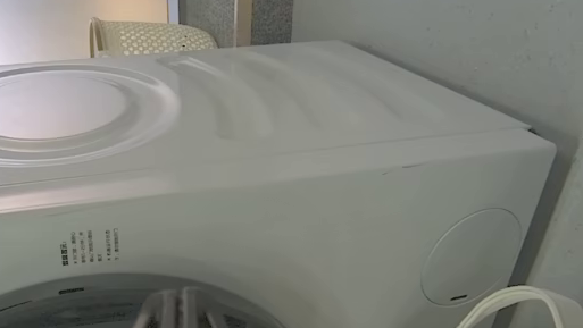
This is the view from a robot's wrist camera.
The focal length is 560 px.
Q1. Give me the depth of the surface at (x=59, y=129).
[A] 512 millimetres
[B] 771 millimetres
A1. A

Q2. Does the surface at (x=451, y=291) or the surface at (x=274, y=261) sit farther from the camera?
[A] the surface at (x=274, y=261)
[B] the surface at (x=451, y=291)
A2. B

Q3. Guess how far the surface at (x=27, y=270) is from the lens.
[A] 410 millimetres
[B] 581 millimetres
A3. A

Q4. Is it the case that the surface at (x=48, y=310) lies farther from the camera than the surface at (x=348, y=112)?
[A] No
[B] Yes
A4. A

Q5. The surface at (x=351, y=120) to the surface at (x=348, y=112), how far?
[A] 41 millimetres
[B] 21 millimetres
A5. B

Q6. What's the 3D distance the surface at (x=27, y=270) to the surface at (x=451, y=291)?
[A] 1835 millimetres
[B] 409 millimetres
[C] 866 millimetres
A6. B

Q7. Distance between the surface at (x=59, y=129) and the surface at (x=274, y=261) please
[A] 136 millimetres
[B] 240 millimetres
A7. B

